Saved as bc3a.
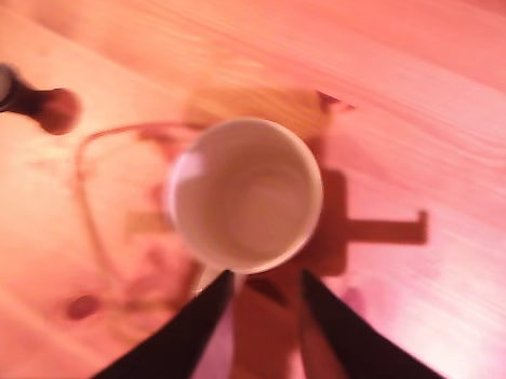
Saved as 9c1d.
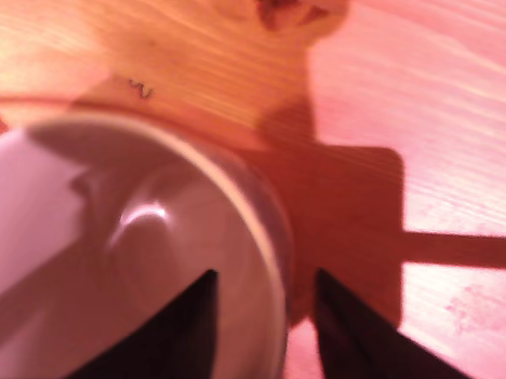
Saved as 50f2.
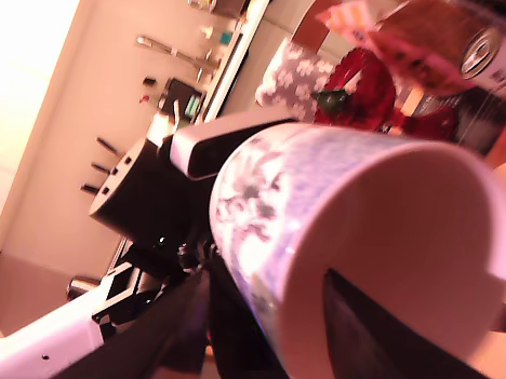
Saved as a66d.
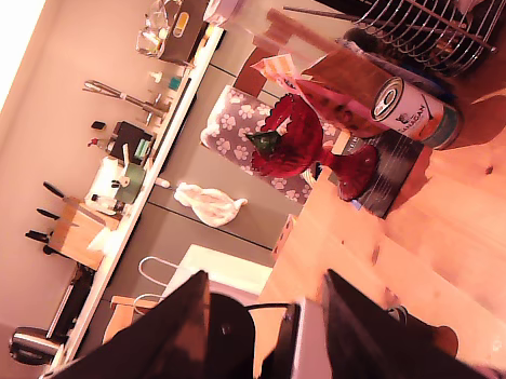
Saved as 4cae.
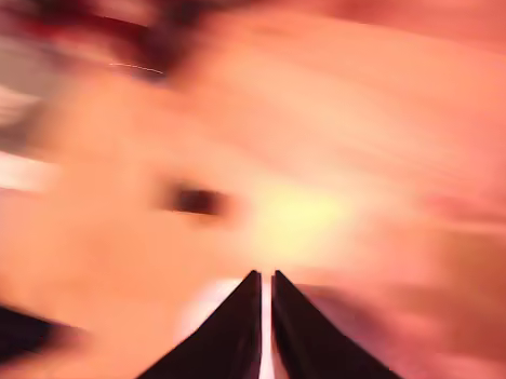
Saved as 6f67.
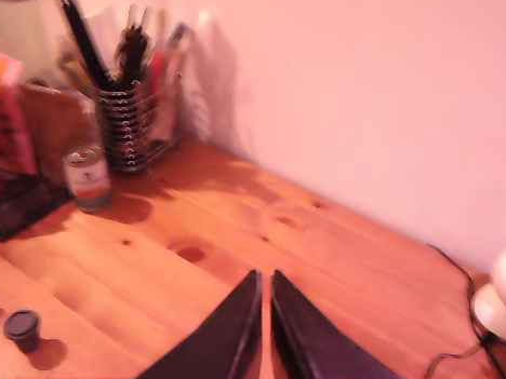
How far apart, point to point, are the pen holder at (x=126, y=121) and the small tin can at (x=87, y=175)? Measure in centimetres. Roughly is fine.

10

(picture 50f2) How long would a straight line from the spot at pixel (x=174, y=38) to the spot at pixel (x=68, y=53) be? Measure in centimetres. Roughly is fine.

46

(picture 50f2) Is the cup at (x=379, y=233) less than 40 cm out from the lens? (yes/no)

Yes

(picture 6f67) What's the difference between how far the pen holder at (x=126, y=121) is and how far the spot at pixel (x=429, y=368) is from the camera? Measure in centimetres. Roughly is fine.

17

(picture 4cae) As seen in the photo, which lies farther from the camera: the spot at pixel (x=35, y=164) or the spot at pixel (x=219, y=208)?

spot at pixel (x=35, y=164)

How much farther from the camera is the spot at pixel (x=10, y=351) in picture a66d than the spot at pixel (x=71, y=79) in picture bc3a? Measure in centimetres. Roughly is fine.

194

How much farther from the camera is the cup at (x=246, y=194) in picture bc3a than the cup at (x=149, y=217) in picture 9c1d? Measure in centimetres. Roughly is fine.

16

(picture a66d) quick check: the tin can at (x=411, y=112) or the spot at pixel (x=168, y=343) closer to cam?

spot at pixel (x=168, y=343)

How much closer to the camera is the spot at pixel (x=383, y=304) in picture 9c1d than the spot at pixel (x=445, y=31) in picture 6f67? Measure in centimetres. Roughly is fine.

36

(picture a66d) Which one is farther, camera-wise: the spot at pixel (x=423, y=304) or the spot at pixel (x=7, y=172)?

spot at pixel (x=7, y=172)

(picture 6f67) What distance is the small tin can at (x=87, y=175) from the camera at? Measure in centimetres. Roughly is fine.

67

